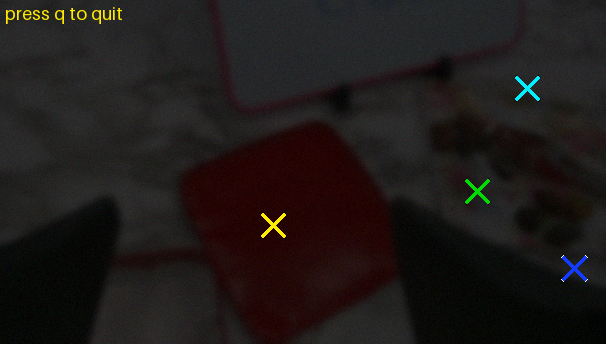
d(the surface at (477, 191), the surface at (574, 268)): 12.4 centimeters
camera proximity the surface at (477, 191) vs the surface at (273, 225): the surface at (273, 225)
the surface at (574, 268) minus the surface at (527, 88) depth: -12.6 centimeters
